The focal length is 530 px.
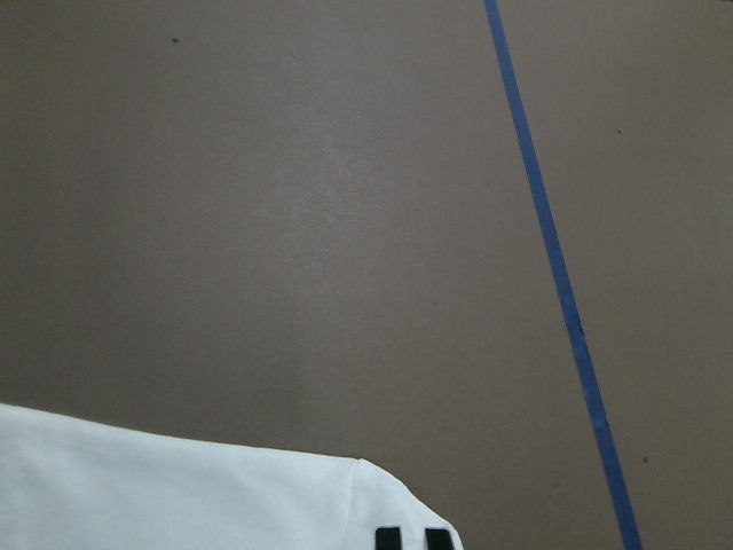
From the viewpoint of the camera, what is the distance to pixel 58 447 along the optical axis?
225mm

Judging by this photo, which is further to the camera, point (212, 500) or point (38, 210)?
point (38, 210)

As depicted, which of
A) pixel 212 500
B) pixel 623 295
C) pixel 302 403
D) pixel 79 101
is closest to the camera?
pixel 212 500

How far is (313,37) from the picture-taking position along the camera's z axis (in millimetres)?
339

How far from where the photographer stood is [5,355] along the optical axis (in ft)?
0.770

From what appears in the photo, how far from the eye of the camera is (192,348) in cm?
25.3

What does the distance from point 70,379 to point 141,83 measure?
16.8cm

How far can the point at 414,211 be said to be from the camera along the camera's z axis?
0.308 meters

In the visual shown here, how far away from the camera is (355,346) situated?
0.889 ft

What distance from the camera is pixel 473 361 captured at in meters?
0.282

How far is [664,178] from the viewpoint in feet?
1.186

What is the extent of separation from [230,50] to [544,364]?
0.260 meters

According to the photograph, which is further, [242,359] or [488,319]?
[488,319]

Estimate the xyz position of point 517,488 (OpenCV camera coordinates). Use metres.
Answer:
(0.074, 0.107, 0.262)

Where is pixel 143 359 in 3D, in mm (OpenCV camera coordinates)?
(-104, 40, 247)

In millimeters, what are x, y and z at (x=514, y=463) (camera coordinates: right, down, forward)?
(74, 96, 267)

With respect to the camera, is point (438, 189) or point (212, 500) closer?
point (212, 500)

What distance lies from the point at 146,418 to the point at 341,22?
0.269 metres

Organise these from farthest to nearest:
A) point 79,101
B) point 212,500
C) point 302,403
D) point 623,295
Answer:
1. point 623,295
2. point 79,101
3. point 302,403
4. point 212,500

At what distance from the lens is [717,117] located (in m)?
0.396

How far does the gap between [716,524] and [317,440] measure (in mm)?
216

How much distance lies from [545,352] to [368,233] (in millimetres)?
118

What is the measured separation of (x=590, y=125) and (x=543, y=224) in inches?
3.68
